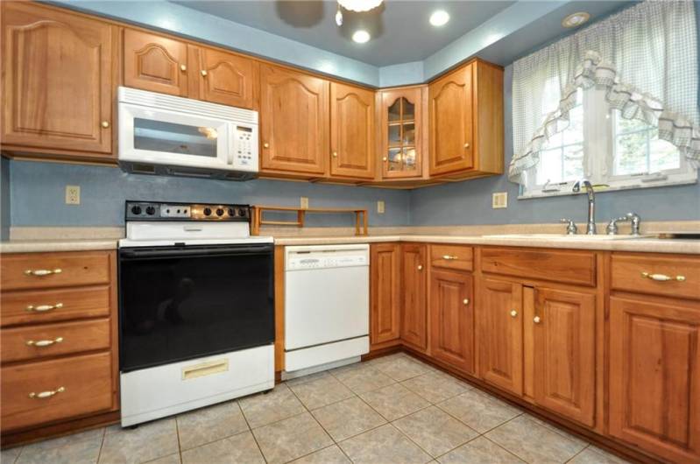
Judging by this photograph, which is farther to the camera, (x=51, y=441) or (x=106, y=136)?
(x=106, y=136)

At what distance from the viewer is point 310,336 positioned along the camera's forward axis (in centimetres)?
214

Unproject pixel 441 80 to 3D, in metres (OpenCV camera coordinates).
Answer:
(0.72, -1.20, 2.54)

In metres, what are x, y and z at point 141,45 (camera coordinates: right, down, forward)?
(-1.23, -1.10, 1.89)

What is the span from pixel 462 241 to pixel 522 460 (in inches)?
44.2

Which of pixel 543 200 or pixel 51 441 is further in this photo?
pixel 543 200

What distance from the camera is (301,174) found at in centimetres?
245

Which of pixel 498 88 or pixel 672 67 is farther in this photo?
pixel 498 88

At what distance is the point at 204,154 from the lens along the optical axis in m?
2.02

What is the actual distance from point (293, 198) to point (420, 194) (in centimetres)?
127

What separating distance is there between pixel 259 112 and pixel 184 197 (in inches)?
31.4

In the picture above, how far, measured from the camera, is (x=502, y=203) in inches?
95.5

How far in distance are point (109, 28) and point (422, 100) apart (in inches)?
84.3

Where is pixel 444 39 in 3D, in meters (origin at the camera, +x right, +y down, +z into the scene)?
(0.70, -1.42, 2.38)

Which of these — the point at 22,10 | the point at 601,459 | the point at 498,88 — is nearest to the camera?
the point at 601,459

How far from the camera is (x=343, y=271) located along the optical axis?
227 centimetres

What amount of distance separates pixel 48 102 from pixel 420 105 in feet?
7.92

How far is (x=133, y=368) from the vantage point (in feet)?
5.30

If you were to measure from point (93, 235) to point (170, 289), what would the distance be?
0.77 m

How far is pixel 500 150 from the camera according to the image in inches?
94.7

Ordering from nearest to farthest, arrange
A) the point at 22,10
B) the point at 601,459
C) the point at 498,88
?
the point at 601,459
the point at 22,10
the point at 498,88

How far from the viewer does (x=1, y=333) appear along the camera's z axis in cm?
140

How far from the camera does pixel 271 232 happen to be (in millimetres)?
2580
